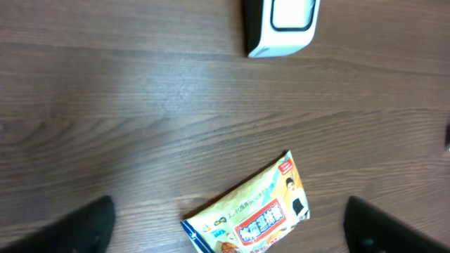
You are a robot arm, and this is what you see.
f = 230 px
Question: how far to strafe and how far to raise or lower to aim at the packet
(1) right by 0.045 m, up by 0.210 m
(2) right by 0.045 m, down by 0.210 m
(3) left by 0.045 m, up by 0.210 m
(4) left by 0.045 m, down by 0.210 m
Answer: (2)

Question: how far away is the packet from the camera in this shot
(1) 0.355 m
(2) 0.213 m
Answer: (1)

